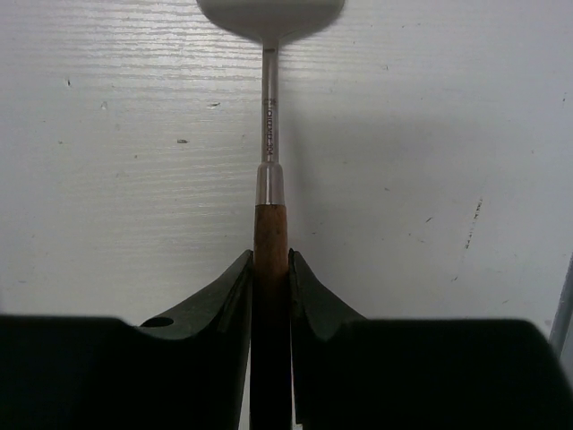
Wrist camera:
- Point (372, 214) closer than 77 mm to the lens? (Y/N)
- N
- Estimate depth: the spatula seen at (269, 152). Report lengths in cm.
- It's about 12.1 cm away.
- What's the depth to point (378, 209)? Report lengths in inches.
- I'd say 6.5 in.
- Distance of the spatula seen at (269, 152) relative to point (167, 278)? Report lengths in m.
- Close to 0.092 m.
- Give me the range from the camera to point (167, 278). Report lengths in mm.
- The depth is 174 mm.
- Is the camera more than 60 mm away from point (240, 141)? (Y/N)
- Y
